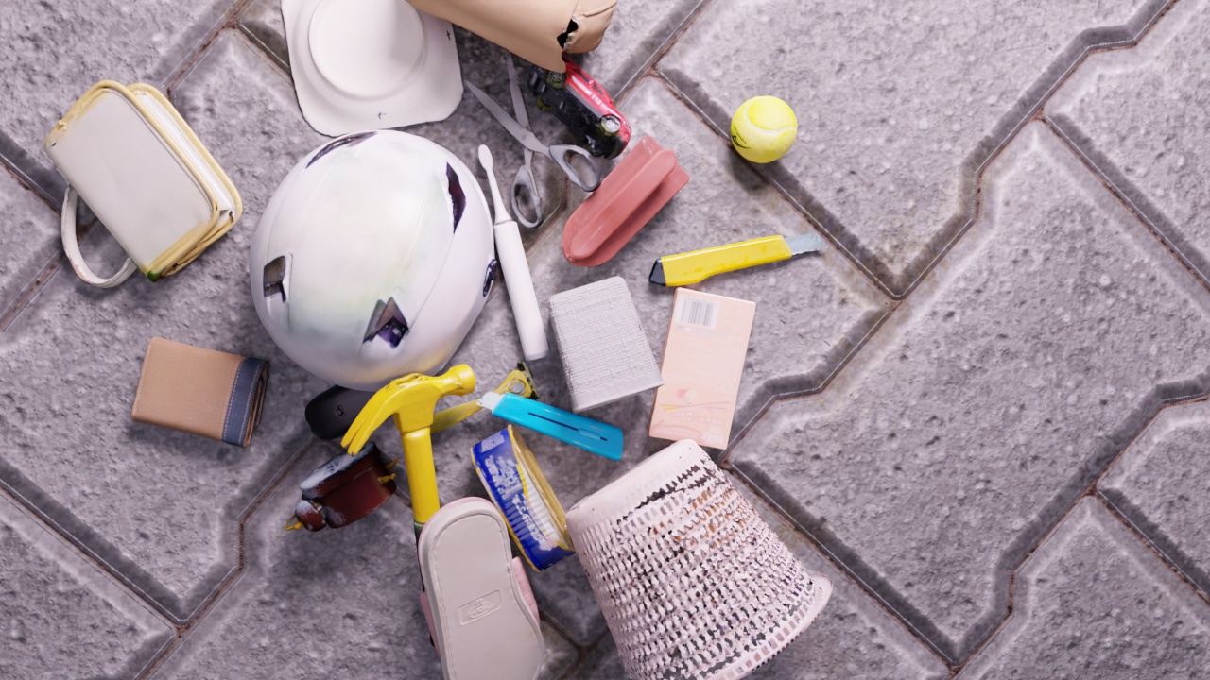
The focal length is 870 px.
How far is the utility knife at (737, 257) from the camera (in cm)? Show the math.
Edge pixels: (649, 276), (824, 241)
Real span across the line of sight ≈ 18.6 cm
Span in pixels = √((824 − 649)² + (276 − 241)²) = 178 px
Distance = focal length × real span ÷ span in pixels = 870 × 18.6 ÷ 178 = 90.9 cm
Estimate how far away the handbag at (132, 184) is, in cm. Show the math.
Edge pixels: (68, 111), (188, 264)
Real span across the line of sight ≈ 18.7 cm
Span in pixels = √((188 − 68)² + (264 − 111)²) = 194 px
Distance = focal length × real span ÷ span in pixels = 870 × 18.7 ÷ 194 = 83.9 cm
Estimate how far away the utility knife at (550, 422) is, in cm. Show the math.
Edge pixels: (482, 396), (623, 446)
Real span across the line of sight ≈ 15.3 cm
Span in pixels = √((623 − 482)² + (446 − 396)²) = 150 px
Distance = focal length × real span ÷ span in pixels = 870 × 15.3 ÷ 150 = 88.7 cm
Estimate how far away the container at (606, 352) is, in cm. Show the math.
Edge pixels: (581, 285), (616, 400)
Real span across the line of sight ≈ 11.8 cm
Span in pixels = √((616 − 581)² + (400 − 285)²) = 120 px
Distance = focal length × real span ÷ span in pixels = 870 × 11.8 ÷ 120 = 85.5 cm
